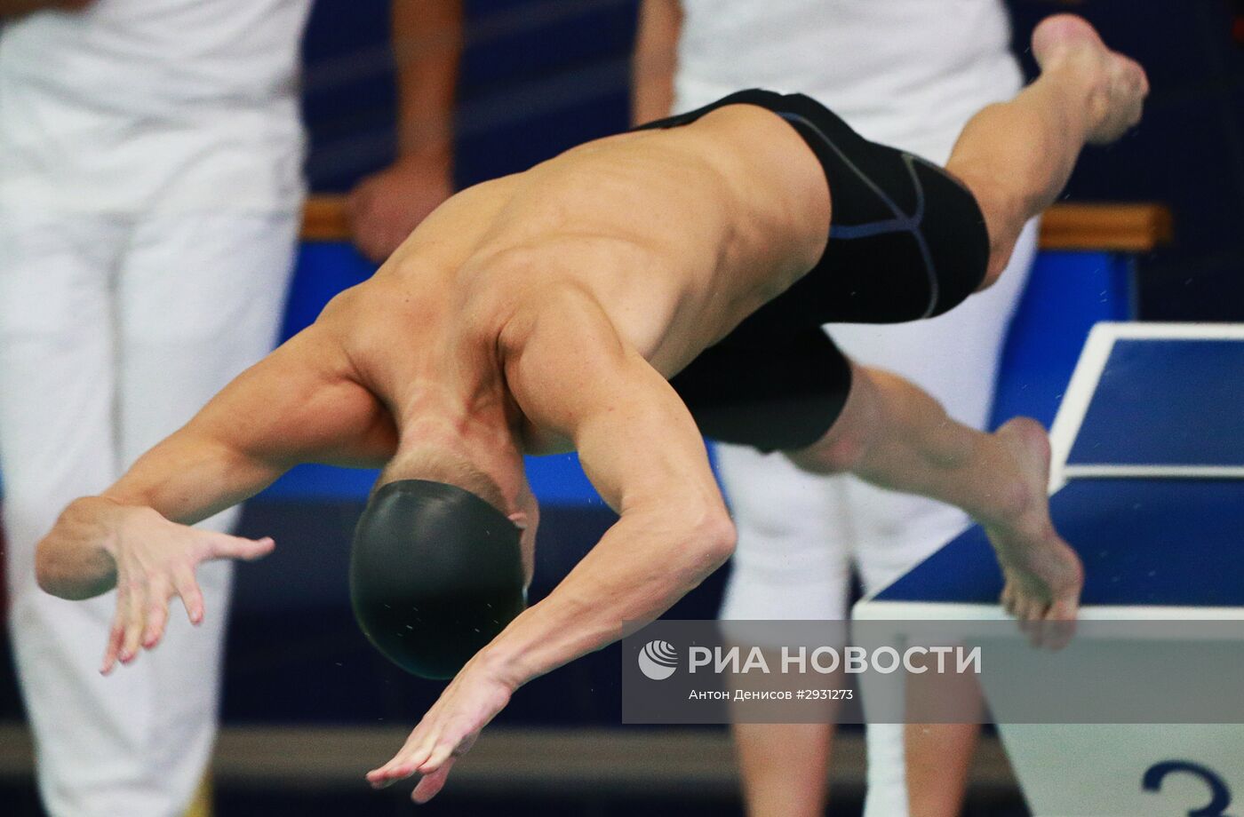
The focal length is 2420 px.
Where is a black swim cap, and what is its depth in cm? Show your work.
Location: (434, 575)
Endpoints: (425, 480), (442, 677)
Apparent span = √((442 − 425)² + (677 − 480)²) = 198 px
Real span ≈ 19.3 cm
Distance from the camera = focal length × real span / apparent span = 2420 × 19.3 / 198 = 235.9 cm
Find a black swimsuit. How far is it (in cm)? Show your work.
Location: (852, 282)
Endpoints: (736, 441), (914, 155)
Apparent span = √((914 − 736)² + (441 − 155)²) = 337 px
Real span ≈ 37.3 cm
Distance from the camera = focal length × real span / apparent span = 2420 × 37.3 / 337 = 267.9 cm
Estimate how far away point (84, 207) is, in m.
3.015
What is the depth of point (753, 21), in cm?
290.0
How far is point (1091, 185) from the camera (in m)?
2.971
